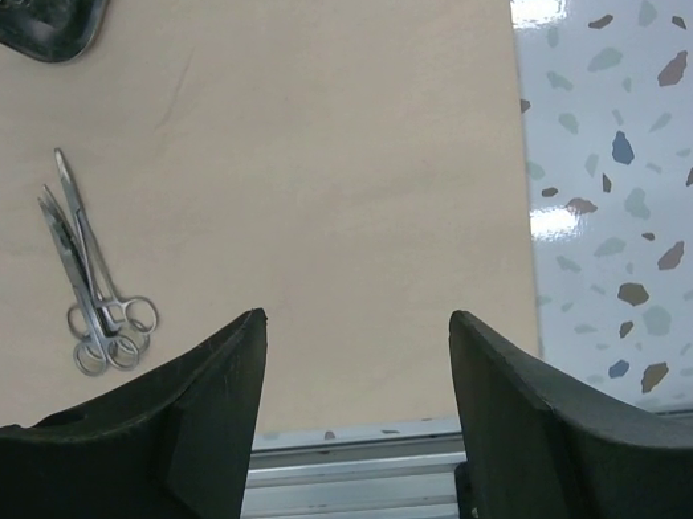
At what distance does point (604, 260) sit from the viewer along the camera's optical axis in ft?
1.125

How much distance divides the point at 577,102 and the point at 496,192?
7.3 centimetres

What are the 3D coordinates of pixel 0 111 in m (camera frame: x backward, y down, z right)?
(-0.351, -0.099, -0.231)

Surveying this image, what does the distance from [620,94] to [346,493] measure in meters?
0.350

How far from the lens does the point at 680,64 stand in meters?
0.305

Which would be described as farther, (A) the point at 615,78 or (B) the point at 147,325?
(B) the point at 147,325

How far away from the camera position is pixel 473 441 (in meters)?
0.117

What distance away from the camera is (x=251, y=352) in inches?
5.08

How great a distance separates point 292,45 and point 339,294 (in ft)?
0.541

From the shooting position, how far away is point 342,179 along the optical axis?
342mm

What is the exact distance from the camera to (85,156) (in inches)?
13.96

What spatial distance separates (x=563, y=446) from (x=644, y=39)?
0.321 meters

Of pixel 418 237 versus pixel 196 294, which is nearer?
pixel 418 237

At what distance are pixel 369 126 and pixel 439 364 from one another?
174 millimetres

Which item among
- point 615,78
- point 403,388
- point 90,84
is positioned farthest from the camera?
point 403,388

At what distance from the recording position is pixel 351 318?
1.214 ft

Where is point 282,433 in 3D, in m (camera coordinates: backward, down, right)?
(-0.404, 0.135, -0.049)

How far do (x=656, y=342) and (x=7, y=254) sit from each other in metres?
0.468

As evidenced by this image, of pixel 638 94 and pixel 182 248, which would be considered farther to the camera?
pixel 182 248

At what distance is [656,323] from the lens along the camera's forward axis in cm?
35.2

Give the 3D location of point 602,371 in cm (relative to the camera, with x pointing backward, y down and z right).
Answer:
(-36.6, 8.0, 18.3)

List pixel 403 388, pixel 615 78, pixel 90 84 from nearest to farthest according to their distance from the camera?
pixel 615 78, pixel 90 84, pixel 403 388

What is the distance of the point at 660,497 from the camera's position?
1.96 inches
